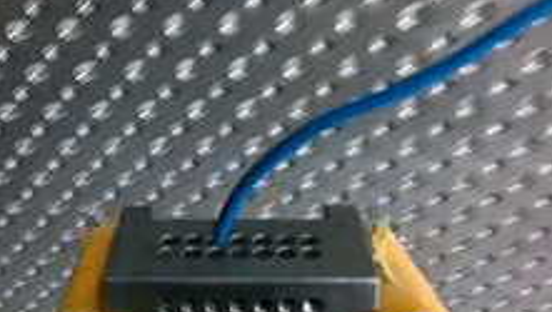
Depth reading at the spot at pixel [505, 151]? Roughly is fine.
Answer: 29 cm
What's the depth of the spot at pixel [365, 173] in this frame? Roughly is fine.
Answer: 30 cm
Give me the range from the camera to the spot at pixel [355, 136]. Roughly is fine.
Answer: 29 cm
